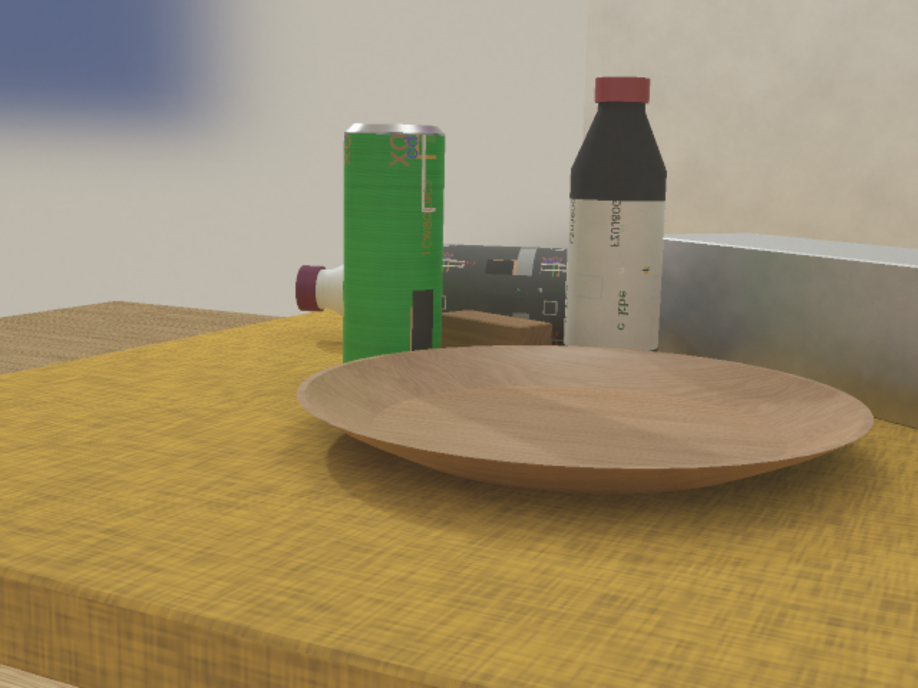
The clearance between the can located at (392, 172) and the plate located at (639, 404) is 0.4in.
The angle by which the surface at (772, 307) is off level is 90 degrees.
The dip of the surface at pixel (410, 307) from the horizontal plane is 90 degrees.
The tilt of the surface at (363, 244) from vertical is 0 degrees.
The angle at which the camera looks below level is 9 degrees.
